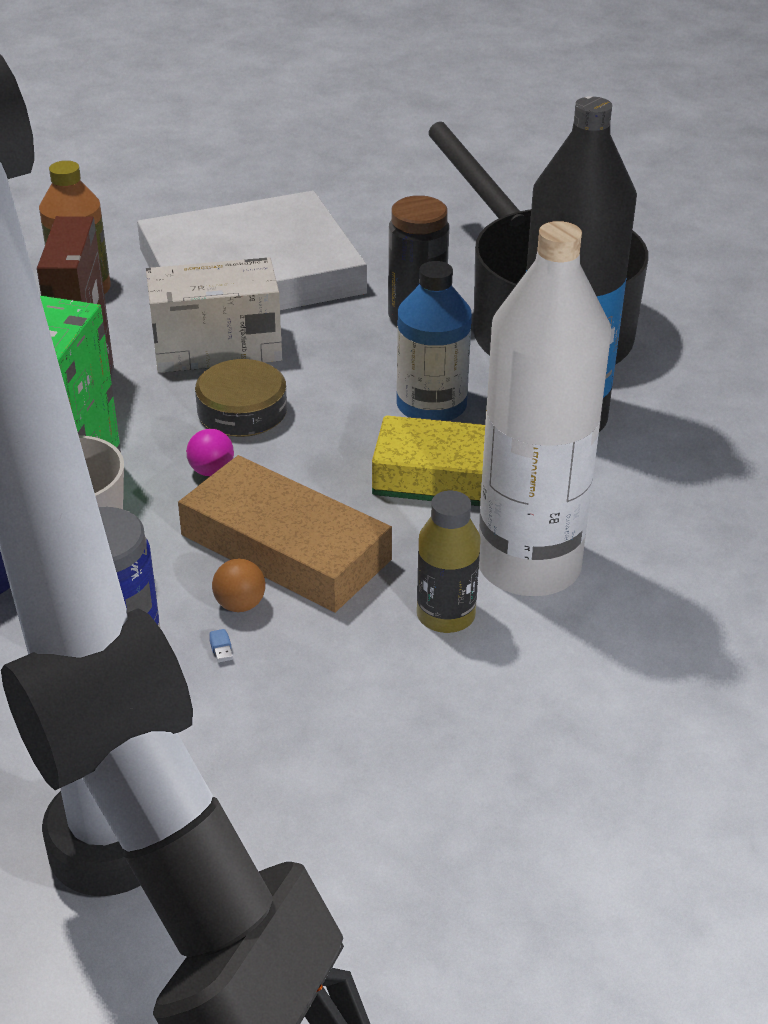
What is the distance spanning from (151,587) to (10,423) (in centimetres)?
41.1

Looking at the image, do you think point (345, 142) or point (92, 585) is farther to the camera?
point (345, 142)

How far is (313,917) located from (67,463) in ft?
0.858

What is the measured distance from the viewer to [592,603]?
119.6 cm

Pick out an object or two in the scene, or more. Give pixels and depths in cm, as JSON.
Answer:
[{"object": "ball", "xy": [238, 585], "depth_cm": 115.7}, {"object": "jar", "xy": [414, 244], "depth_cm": 143.6}]

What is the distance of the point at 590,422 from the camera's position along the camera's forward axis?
110.6 centimetres

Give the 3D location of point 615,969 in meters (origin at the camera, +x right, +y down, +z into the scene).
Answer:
(0.148, 0.292, 0.937)

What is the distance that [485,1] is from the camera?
2.194 metres

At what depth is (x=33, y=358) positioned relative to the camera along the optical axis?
0.697 m

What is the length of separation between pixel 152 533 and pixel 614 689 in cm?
41.5

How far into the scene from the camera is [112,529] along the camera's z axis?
1.064 m

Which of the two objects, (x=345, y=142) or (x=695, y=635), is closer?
(x=695, y=635)

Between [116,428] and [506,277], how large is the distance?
1.539 ft

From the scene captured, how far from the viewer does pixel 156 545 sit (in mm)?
1248

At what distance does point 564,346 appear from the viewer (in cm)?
105.1

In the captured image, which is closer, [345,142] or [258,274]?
[258,274]

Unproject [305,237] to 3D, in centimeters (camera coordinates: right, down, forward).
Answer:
(-8.4, -29.4, 157.7)

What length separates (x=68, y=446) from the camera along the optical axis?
0.698 metres
